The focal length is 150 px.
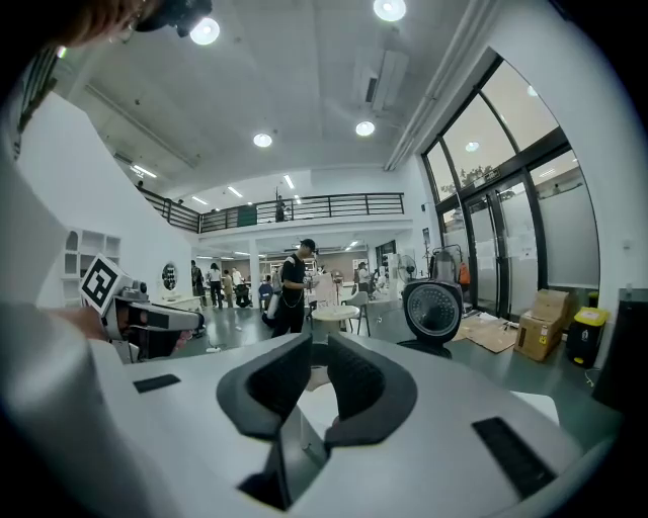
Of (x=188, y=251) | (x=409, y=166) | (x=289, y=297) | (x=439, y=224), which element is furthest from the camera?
(x=409, y=166)

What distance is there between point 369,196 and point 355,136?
6.618ft

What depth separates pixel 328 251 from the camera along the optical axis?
622.8 centimetres

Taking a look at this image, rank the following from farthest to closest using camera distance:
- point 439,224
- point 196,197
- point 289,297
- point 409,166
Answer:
point 196,197
point 409,166
point 439,224
point 289,297

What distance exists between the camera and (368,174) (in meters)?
4.898

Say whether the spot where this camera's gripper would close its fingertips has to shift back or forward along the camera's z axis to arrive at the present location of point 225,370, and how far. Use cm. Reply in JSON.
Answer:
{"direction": "back", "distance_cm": 5.8}

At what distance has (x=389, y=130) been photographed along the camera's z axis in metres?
3.683

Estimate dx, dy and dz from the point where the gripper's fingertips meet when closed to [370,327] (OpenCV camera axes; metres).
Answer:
(0.955, 1.352, 2.660)

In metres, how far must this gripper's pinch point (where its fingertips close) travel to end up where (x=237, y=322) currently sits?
4.134

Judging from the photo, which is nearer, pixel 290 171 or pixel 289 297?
pixel 289 297

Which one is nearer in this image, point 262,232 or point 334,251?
point 262,232

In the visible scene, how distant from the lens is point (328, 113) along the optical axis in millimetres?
3284

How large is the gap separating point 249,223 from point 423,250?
5.458 m

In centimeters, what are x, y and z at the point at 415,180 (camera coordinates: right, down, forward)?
(285.5, -229.1, 395.1)

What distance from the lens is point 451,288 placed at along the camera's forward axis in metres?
0.464

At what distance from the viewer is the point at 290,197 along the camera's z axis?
5.115 metres

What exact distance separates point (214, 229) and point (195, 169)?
232.9 centimetres

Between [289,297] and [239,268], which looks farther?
[239,268]

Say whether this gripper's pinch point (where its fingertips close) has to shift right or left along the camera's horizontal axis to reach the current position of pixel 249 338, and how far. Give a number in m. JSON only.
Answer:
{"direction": "left", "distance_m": 1.332}

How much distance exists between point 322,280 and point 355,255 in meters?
4.542

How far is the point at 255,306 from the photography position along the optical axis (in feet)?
14.908

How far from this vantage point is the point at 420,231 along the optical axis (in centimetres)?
404.3

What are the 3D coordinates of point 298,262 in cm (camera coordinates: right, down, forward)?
(-30.8, 8.8, 198.2)

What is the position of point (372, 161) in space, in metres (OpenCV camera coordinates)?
(1.764, -3.312, 4.719)

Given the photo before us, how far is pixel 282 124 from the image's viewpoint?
352.6cm

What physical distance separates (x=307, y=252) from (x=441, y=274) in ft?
10.609

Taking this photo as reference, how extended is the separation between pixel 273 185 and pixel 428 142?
5.141 m
